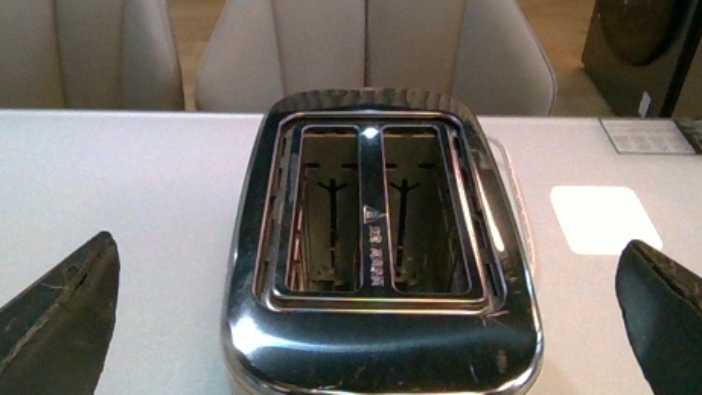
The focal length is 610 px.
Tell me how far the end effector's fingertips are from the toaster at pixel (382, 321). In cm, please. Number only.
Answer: 19.1
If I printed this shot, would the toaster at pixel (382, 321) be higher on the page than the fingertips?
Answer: no
